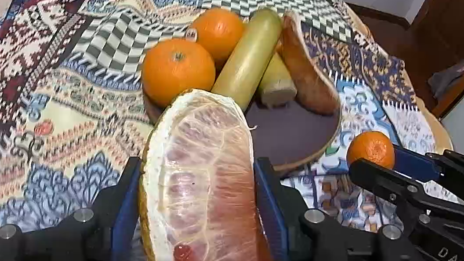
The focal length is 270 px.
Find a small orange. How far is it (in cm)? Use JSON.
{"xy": [176, 65], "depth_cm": 20.9}
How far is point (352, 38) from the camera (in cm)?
40.9
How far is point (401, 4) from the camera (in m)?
1.652
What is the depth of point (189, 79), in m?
0.209
